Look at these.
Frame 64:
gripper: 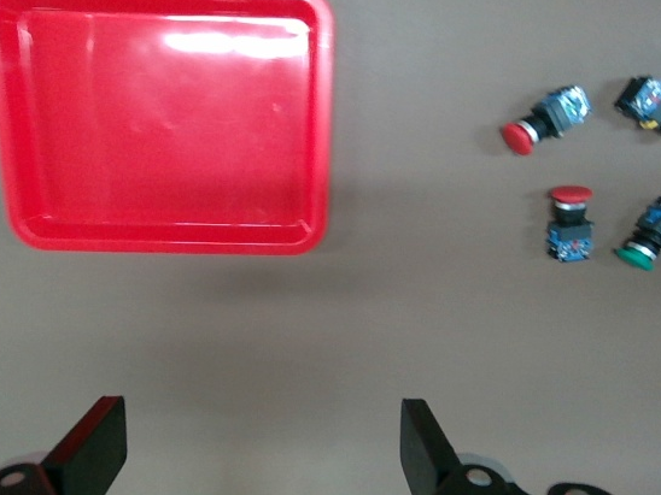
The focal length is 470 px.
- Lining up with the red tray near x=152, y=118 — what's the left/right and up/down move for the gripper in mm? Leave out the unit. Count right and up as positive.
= -137, 151
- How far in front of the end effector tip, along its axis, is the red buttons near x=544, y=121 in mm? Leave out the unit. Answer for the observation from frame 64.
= 319
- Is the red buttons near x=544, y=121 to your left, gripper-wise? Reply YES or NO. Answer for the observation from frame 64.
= NO
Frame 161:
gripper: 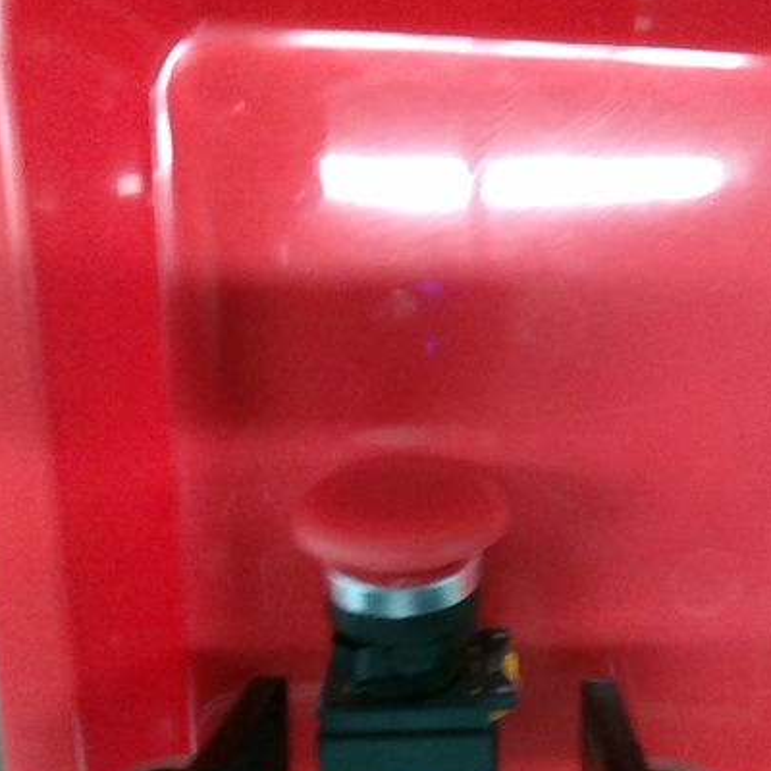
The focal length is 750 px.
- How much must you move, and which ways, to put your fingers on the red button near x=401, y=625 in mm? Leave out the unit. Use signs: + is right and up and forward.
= -3, 31, -32
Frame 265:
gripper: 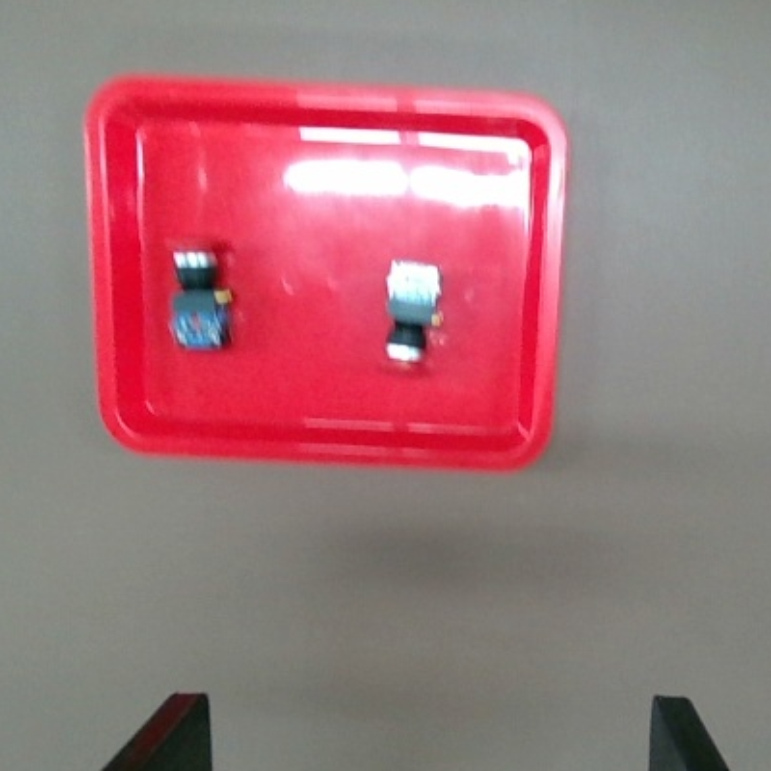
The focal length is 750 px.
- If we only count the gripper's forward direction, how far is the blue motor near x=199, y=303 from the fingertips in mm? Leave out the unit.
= 373
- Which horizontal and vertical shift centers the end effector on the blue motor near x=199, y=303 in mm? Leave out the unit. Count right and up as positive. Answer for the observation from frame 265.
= -188, 120
